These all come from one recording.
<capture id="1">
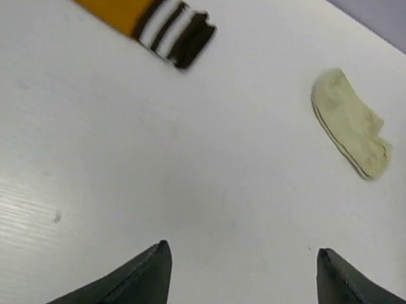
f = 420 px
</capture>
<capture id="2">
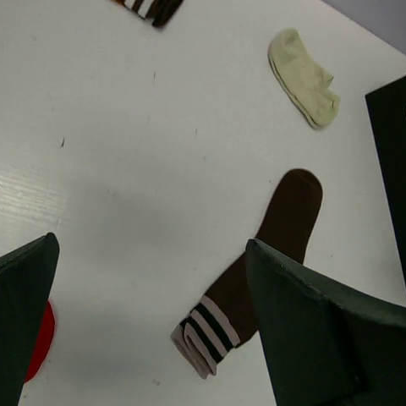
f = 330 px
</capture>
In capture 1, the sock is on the right.
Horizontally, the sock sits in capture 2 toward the right.
